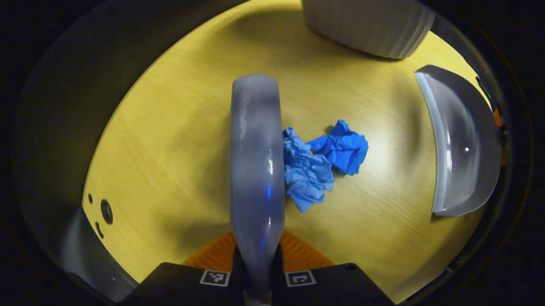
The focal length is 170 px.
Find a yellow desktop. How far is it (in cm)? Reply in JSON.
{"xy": [171, 142], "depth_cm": 18.4}
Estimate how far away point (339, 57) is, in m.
0.17
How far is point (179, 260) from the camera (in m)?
0.16
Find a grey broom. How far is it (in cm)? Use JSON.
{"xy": [256, 162], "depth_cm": 11.0}
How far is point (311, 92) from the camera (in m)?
0.17
